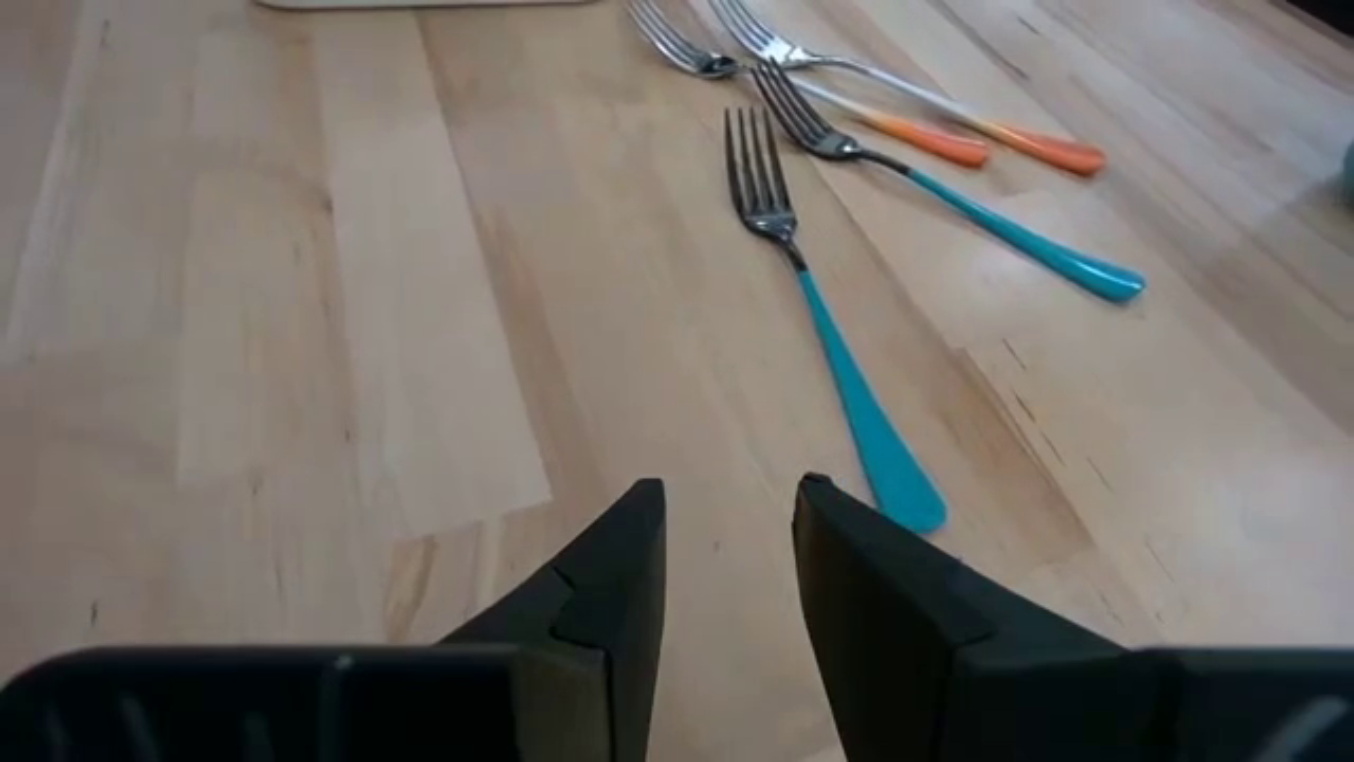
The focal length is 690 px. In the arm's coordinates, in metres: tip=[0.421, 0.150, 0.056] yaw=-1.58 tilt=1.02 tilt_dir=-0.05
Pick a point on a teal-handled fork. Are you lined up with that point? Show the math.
Teal-handled fork: pixel (1111, 282)
Where the gripper would land, going straight down: (697, 642)
Error right in the image ≈ 0.155 m
Error up in the image ≈ 0.131 m
Image right, in the arm's axes = (cos(yaw), sin(yaw)) = (cos(-1.58), sin(-1.58)) = (-0.009, -1.000)
Image up, in the arm's axes = (-sin(yaw), cos(yaw)) = (1.000, -0.009)
Move = error right × image right + error up × image up = 0.155 × (-0.009, -1.000) + 0.131 × (1.000, -0.009) = (0.130, -0.156) m
Target = tip + move = (0.421, 0.150) + (0.130, -0.156) = (0.551, -0.006) m
Length of the move = √(0.130² + (-0.156)²) = 0.203 m
Lined up (within 0.02 m)? 0.203 ≥ 0.02, so no
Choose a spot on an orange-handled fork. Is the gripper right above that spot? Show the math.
Orange-handled fork: pixel (692, 60)
Where the gripper would land, going straight down: (697, 642)
Error right in the image ≈ 0.003 m
Error up in the image ≈ 0.264 m
Image right, in the arm's axes = (cos(yaw), sin(yaw)) = (cos(-1.58), sin(-1.58)) = (-0.009, -1.000)
Image up, in the arm's axes = (-sin(yaw), cos(yaw)) = (1.000, -0.009)
Move = error right × image right + error up × image up = 0.003 × (-0.009, -1.000) + 0.264 × (1.000, -0.009) = (0.264, -0.005) m
Target = tip + move = (0.421, 0.150) + (0.264, -0.005) = (0.685, 0.145) m
Length of the move = √(0.264² + (-0.005)²) = 0.264 m
Lined up (within 0.02 m)? 0.264 ≥ 0.02, so no
